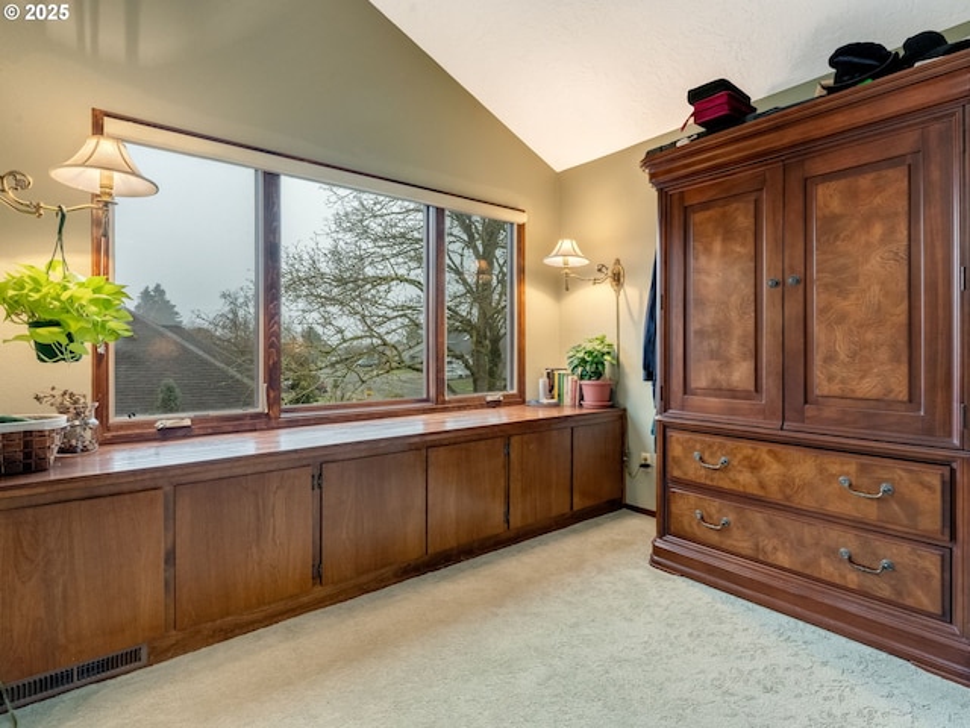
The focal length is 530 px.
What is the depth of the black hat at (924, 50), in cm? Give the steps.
Endpoints: (900, 59), (945, 38)
Real span ≈ 18.6 cm
Span in the image = √((945 - 900)² + (59 - 38)²) = 50 px
Distance from the camera = focal length · real span / span in the image = 530 · 18.6 / 50 = 197.2 cm
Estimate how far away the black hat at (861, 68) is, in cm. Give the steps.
Endpoints: (823, 86), (900, 60)
Real span ≈ 31.7 cm
Span in the image = √((900 - 823)² + (86 - 60)²) = 81 px
Distance from the camera = focal length · real span / span in the image = 530 · 31.7 / 81 = 207.4 cm
